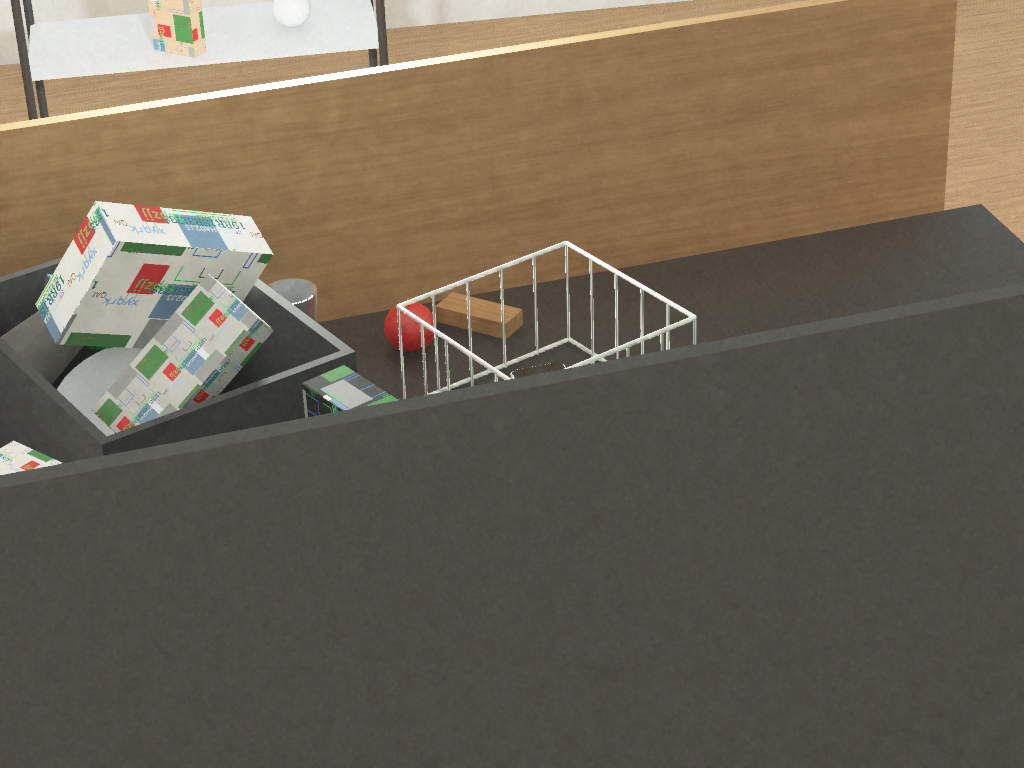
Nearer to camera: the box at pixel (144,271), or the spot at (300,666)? I'd say the spot at (300,666).
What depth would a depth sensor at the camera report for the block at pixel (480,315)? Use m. The camera is 2.97m from the block at pixel (480,315).
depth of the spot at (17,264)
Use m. Approximately 3.00m.
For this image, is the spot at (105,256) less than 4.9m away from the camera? yes
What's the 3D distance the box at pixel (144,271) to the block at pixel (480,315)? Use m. About 0.57m, straight-line.
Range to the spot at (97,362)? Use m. The spot at (97,362) sits about 2.67m away.
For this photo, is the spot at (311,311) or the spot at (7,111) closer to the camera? The spot at (311,311) is nearer the lens.
